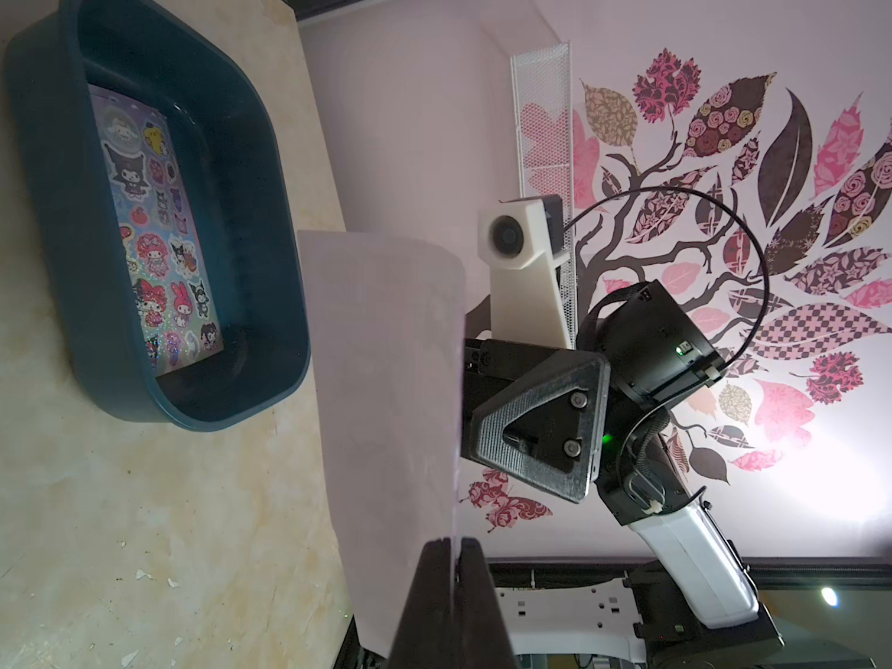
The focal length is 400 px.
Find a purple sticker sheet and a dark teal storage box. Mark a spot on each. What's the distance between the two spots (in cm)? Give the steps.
Purple sticker sheet: pixel (144, 175), depth ≈ 27.3 cm
Dark teal storage box: pixel (120, 45), depth ≈ 25.3 cm
Gap in the image plane ≈ 7.0 cm
Depth gap = 27.3 - 25.3 = 2.0 cm
Distance = sqrt(gap in the image plane^2 + depth gap^2) = sqrt(7.0^2 + 2.0^2) = 7.3 cm
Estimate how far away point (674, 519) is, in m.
0.294
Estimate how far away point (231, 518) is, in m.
0.332
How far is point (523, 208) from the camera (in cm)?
20.3
